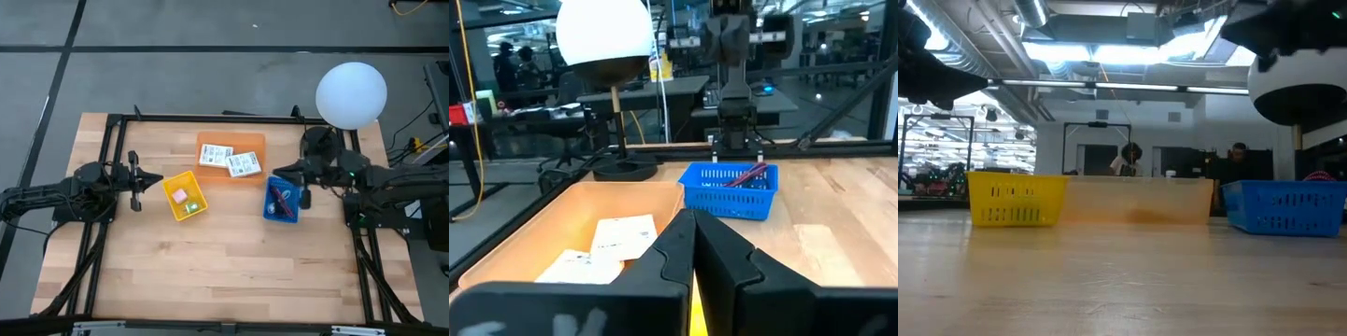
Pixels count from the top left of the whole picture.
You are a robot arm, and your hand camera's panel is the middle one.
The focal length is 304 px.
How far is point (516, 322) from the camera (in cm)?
3.6
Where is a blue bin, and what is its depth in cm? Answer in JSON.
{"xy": [729, 190], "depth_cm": 45.7}
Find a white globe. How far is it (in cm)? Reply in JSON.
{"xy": [602, 34], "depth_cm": 56.9}
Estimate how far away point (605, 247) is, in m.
0.381
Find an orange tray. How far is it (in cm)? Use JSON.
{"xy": [544, 233], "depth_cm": 41.5}
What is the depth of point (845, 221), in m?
0.446
